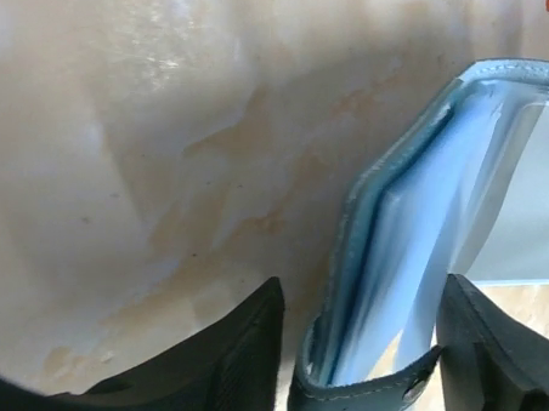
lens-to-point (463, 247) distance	17.4 cm
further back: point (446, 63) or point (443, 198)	point (446, 63)
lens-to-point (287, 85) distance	14.5 cm
